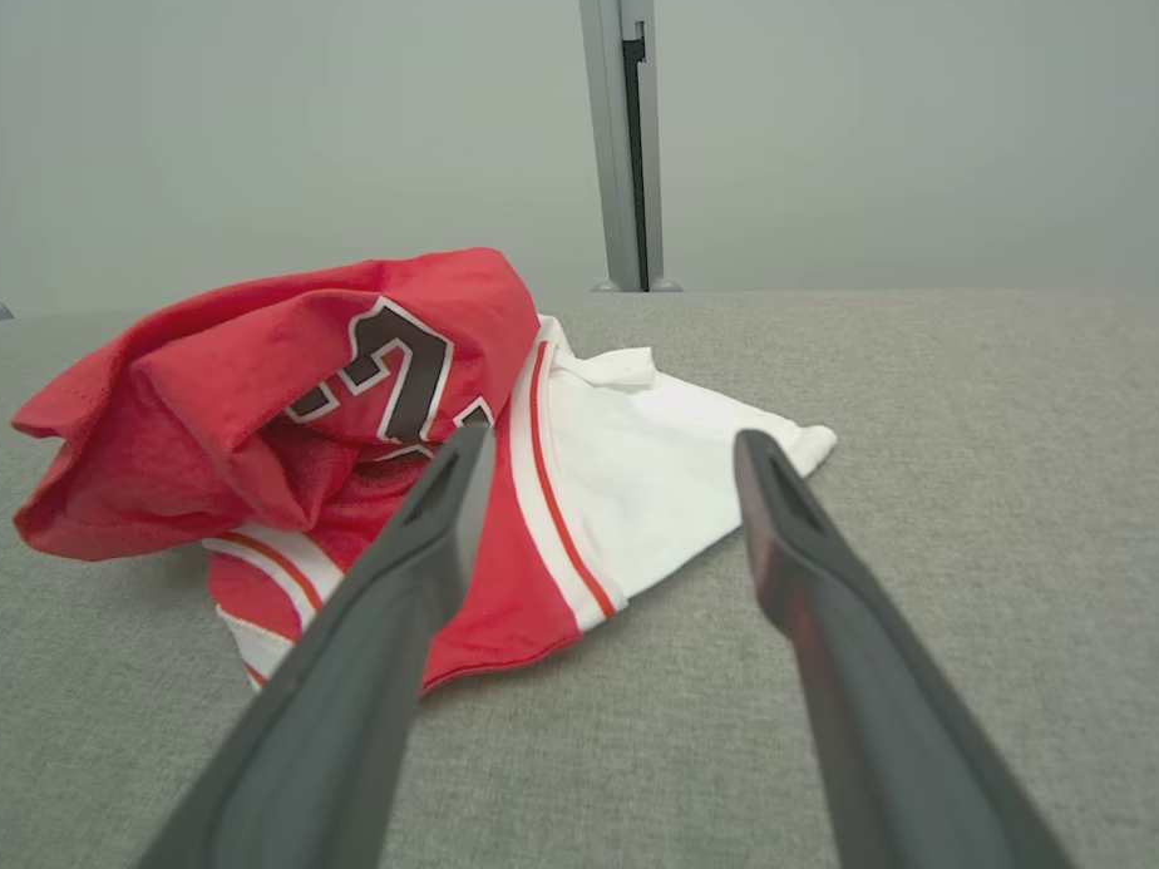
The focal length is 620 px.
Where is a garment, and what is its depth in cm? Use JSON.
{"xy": [252, 421], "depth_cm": 16.8}
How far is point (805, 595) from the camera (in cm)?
7.6
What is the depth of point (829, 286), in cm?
67.1
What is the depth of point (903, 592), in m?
0.192
